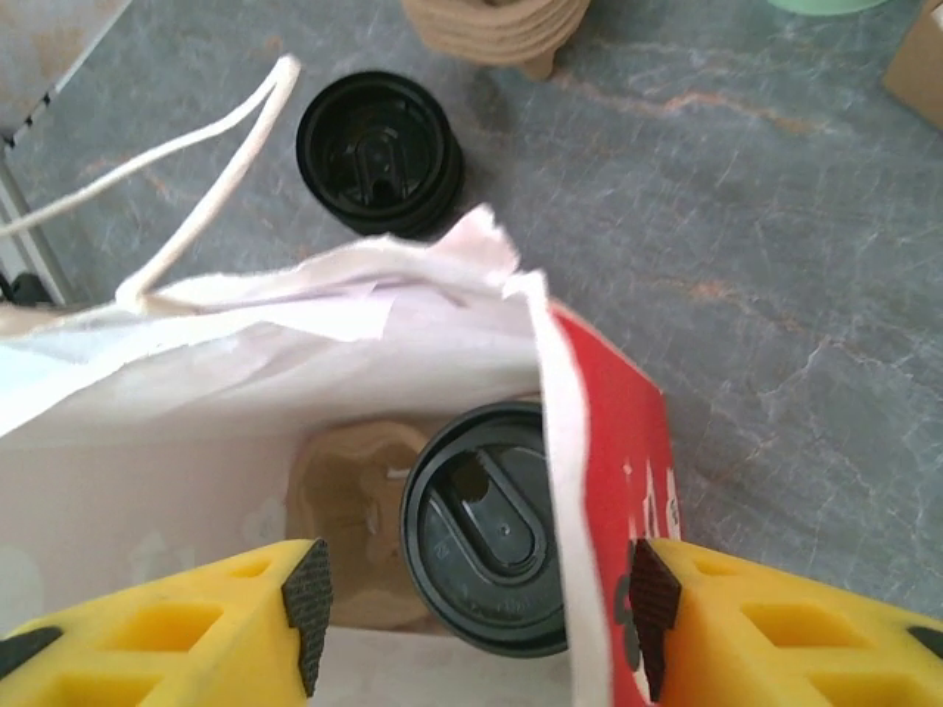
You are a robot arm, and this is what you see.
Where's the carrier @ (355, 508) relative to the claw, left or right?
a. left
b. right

a.

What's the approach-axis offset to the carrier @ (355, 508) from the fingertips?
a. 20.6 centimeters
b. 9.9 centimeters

a.

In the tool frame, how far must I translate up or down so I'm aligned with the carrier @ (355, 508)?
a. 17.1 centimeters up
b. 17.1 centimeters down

b.

